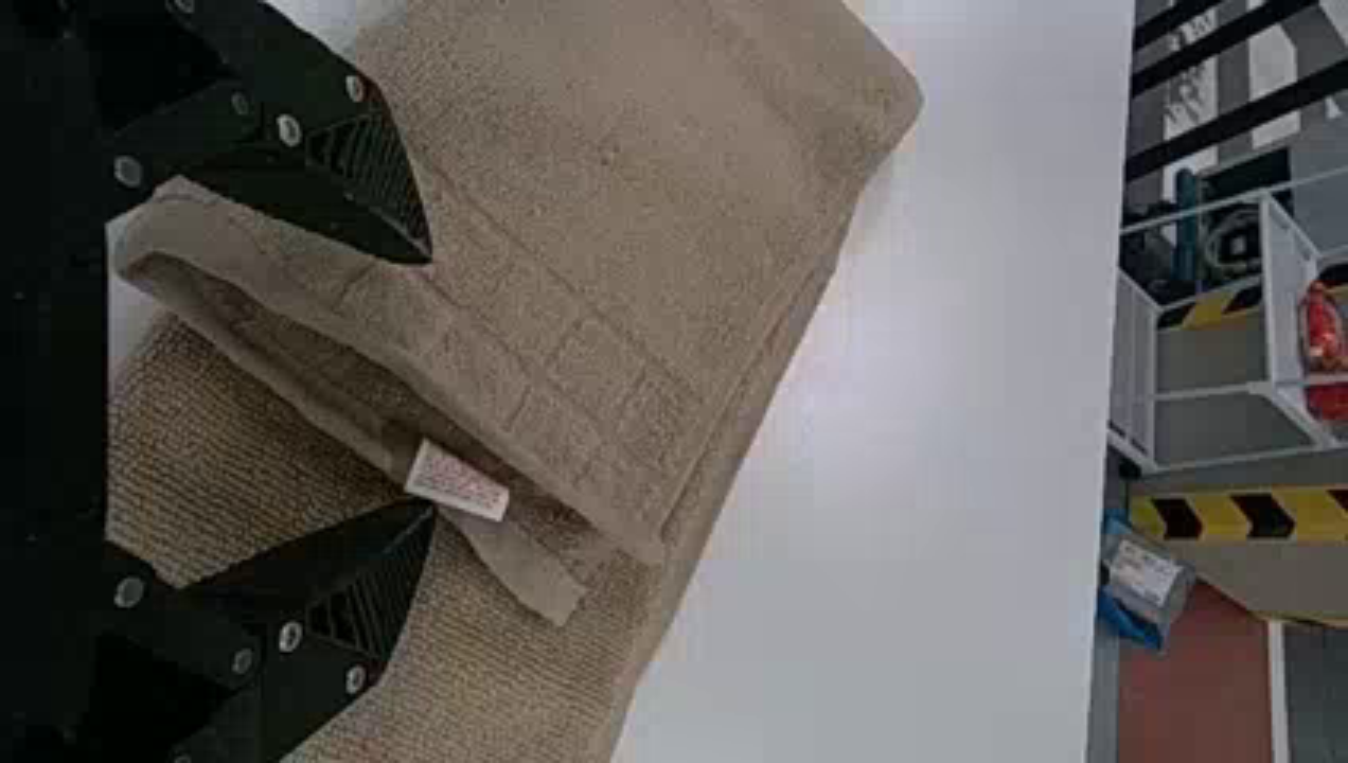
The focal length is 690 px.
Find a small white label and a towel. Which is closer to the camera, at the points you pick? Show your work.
Small white label: at (446, 481), depth: about 18.8 cm
Towel: at (653, 138), depth: about 25.5 cm
Compare the depths: 18.8 < 25.5
Closer to the camera: small white label
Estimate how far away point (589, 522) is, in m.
0.21
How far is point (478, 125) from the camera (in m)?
0.22
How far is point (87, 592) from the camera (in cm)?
9.3
